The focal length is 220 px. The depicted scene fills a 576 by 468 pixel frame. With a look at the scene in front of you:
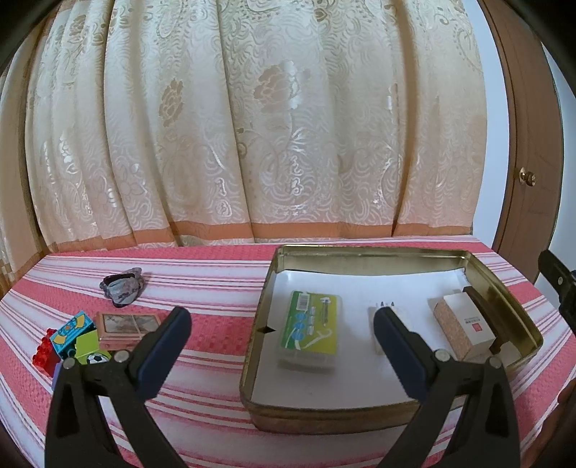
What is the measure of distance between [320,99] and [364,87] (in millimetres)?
85

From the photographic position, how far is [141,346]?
6.8cm

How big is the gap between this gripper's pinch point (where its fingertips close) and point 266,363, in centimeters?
7.5

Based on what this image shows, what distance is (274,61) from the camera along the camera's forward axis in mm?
245

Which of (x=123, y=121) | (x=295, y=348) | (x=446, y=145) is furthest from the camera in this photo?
(x=446, y=145)

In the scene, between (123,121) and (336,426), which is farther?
(123,121)

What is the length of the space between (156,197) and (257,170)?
18.7 centimetres

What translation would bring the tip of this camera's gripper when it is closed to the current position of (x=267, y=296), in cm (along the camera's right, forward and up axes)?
(-1.4, 7.6, -1.3)

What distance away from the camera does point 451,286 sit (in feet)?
0.79

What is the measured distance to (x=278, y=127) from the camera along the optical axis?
0.30m

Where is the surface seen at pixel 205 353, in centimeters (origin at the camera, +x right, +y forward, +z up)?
(-7.4, 18.5, -10.4)

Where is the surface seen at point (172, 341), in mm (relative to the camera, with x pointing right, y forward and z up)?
(-48, 82, -42)

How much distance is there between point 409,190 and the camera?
13.70 inches

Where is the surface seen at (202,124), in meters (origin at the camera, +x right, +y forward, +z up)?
(-0.121, 0.283, 0.184)

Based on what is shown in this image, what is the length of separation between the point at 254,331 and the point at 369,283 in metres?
0.17

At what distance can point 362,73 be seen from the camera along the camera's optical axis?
10.21 inches

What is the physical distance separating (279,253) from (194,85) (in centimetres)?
28.3

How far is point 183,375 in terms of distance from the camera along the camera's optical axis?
0.16 metres

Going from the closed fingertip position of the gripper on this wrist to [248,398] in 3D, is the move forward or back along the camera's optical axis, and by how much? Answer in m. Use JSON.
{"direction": "back", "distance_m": 0.028}

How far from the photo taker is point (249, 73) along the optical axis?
10.42 inches

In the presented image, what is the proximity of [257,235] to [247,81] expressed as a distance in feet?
0.89

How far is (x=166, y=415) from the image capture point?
0.12 metres

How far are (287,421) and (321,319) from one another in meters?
0.10

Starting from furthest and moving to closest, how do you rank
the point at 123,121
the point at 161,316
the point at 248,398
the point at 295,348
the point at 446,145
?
the point at 446,145 → the point at 123,121 → the point at 161,316 → the point at 295,348 → the point at 248,398

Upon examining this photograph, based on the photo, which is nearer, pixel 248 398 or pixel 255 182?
pixel 248 398

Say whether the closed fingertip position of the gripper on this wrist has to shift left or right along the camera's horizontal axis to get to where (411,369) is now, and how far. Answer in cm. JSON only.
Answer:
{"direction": "right", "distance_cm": 5.0}
